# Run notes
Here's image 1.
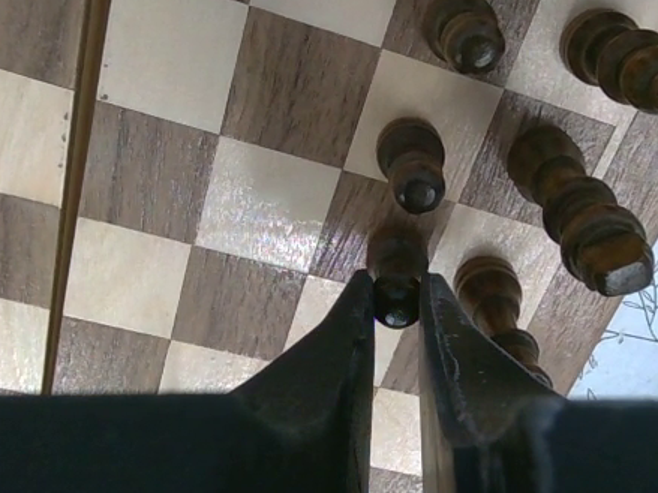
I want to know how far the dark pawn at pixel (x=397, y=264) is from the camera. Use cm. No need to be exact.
15 cm
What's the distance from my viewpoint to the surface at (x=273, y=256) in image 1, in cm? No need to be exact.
17 cm
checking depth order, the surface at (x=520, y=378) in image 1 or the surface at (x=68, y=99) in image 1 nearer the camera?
The surface at (x=520, y=378) in image 1
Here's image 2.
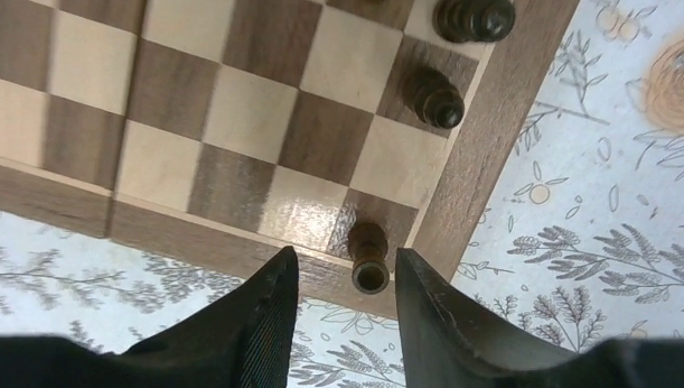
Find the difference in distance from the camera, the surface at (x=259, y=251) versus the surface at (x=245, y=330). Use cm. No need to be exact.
12 cm
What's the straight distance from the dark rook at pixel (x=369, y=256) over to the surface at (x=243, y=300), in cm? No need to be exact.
9 cm
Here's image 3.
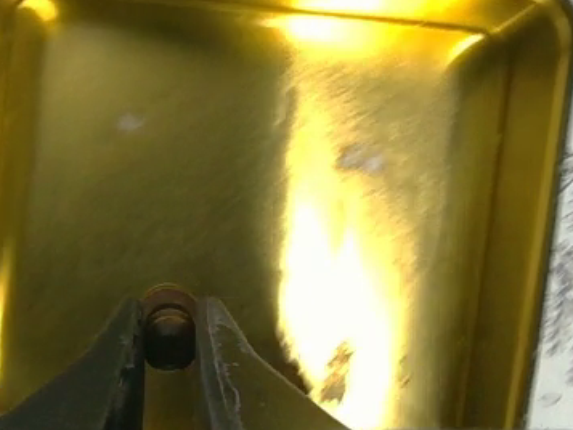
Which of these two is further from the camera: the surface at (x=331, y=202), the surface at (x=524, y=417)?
The surface at (x=331, y=202)
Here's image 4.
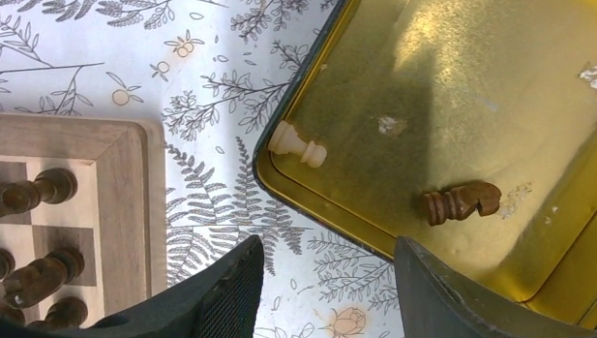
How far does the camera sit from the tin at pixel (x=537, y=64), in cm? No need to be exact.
20 cm
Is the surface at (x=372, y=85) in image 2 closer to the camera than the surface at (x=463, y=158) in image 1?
No
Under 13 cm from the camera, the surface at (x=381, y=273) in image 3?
No
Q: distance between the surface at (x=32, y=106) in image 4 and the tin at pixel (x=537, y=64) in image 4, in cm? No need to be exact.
26 cm
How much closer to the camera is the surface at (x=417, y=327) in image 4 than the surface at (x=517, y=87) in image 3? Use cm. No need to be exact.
13 cm
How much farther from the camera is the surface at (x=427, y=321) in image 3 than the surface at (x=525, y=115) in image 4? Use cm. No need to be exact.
4 cm
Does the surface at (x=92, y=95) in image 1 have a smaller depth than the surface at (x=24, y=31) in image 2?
Yes
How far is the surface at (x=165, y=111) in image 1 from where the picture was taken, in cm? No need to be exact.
15 cm
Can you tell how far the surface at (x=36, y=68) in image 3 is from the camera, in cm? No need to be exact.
23 cm
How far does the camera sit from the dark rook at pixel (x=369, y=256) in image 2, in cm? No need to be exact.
18 cm
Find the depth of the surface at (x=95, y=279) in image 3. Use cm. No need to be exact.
23 cm
